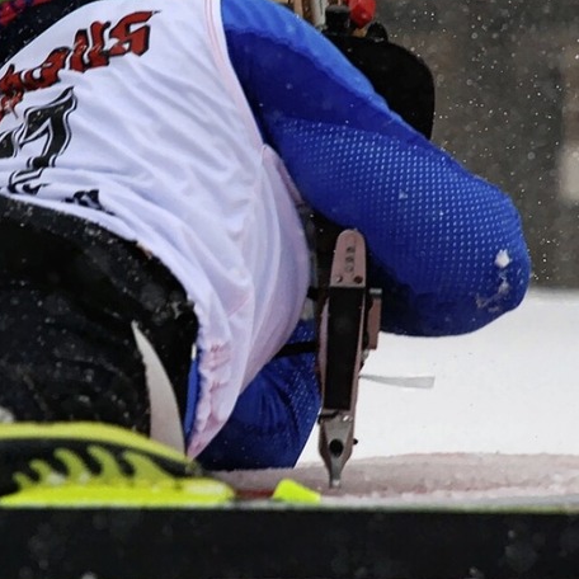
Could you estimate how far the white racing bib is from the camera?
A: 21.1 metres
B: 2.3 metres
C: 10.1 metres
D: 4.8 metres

B: 2.3 metres

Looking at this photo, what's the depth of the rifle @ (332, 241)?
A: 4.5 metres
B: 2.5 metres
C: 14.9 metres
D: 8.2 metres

B: 2.5 metres

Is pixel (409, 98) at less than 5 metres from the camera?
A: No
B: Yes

B: Yes

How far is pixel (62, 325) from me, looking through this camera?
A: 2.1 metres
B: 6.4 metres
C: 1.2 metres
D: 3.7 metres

A: 2.1 metres

